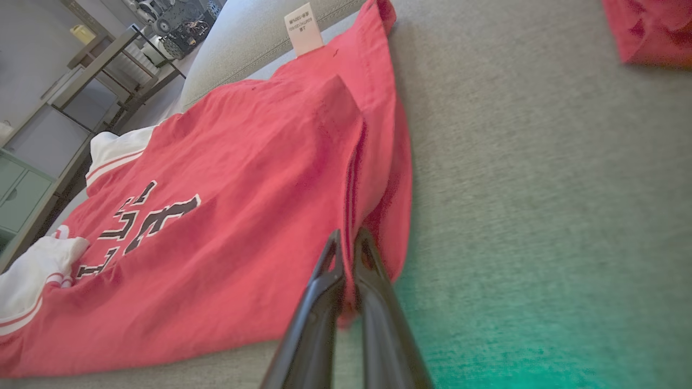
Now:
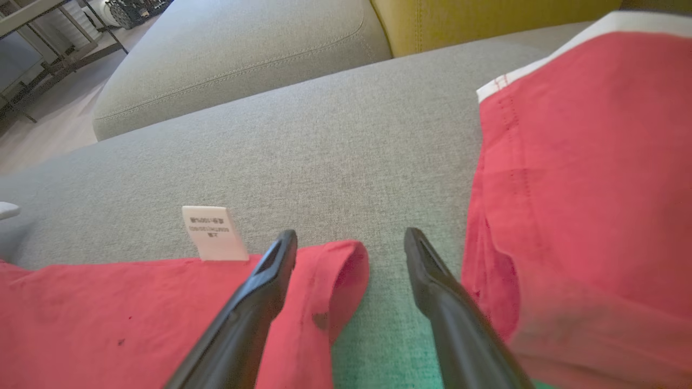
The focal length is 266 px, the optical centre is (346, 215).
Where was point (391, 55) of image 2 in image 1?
out of view
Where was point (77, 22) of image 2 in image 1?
[139, 62]
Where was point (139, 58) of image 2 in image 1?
[211, 47]
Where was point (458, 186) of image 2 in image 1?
out of view
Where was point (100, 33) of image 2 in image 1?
[159, 69]
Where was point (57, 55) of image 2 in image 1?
[129, 93]
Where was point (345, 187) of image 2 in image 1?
[460, 20]
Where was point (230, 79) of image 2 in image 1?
hidden
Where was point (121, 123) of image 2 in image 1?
hidden
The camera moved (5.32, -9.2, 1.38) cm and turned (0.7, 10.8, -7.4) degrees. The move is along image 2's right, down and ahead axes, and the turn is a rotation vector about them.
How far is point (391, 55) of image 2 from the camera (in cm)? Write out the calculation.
Match in image 1: out of view, so can't triangulate
Depth ≈ 43.7 cm
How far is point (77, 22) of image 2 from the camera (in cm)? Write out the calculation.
Match in image 1: (139, 62)
Lens distortion: too large to triangulate
Depth ≈ 213.6 cm
